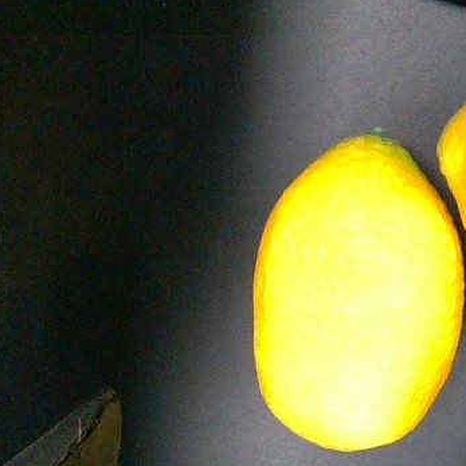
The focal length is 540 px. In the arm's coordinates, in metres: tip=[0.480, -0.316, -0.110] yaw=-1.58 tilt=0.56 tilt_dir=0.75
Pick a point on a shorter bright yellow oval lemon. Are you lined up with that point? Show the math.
Shorter bright yellow oval lemon: pixel (359, 271)
Where the gripper would land: (373, 377)
Error right in the picture ≈ -0.003 m
Error up in the picture ≈ 0.025 m
Picture right, in the arm's axes = (cos(yaw), sin(yaw)) = (cos(-1.58), sin(-1.58)) = (-0.009, -1.000)
Picture up, in the arm's axes = (-sin(yaw), cos(yaw)) = (1.000, -0.009)
Move = error right * picture right + error up * picture up = -0.003 * (-0.009, -1.000) + 0.025 * (1.000, -0.009) = (0.025, 0.003) m
Target = tip + move = (0.480, -0.316) + (0.025, 0.003) = (0.505, -0.313) m
Length of the move = sqrt(0.025^2 + 0.003^2) = 0.025 m
Lined up (within 0.02 m)? 0.025 >= 0.02, so no
